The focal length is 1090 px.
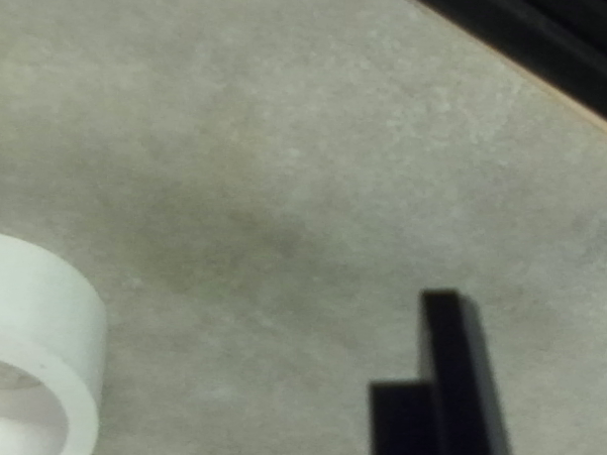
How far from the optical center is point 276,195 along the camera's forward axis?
28.4 centimetres

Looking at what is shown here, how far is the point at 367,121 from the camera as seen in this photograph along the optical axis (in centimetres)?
27.4

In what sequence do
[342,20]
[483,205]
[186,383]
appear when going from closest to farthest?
[342,20], [483,205], [186,383]

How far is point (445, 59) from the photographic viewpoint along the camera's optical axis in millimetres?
266

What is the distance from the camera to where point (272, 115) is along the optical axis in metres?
0.272

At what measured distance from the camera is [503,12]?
262 mm

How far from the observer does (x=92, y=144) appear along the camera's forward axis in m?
0.273

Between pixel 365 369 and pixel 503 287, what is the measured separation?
0.047m

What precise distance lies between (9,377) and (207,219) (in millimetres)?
74

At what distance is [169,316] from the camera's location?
302mm

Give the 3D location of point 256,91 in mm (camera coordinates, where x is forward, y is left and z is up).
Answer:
(268, 11, 33)

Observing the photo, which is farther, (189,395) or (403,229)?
(189,395)

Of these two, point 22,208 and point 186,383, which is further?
point 186,383

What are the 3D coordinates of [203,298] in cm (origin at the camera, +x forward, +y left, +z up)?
(30.0, 2.7, -2.0)

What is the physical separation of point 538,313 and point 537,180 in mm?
44

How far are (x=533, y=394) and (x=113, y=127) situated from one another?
0.488 ft

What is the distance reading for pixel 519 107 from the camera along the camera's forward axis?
275 millimetres

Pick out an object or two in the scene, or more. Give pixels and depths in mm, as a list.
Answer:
- black table rail [550,62]: 269 mm
